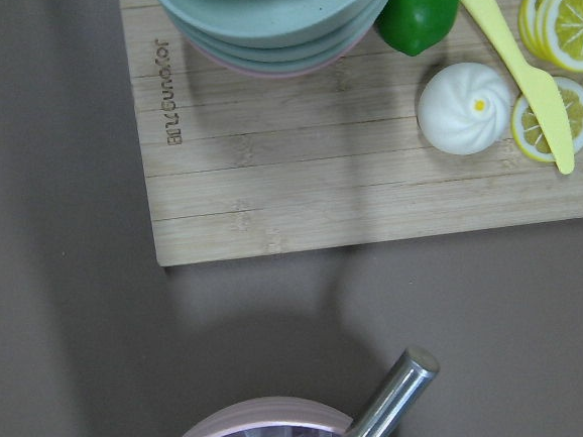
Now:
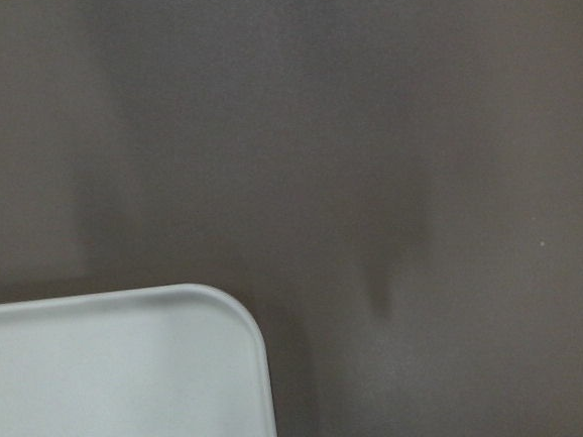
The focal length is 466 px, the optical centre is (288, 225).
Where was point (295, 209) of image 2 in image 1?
out of view
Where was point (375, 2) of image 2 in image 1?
out of view
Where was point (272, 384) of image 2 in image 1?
out of view
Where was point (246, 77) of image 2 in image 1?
out of view
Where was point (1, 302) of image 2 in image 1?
out of view
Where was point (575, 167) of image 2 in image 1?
[79, 203]
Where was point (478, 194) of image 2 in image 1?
[19, 220]
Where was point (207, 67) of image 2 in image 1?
out of view
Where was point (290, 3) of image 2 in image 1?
out of view
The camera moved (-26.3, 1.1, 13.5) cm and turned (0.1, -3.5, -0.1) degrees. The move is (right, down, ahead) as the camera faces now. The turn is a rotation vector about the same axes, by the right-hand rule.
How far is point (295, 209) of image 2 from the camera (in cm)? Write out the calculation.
Match in image 1: out of view, so can't triangulate
Depth by eye ≈ 21.8 cm
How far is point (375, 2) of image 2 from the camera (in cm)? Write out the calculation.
Match in image 1: out of view, so can't triangulate
Depth by eye ≈ 20.8 cm
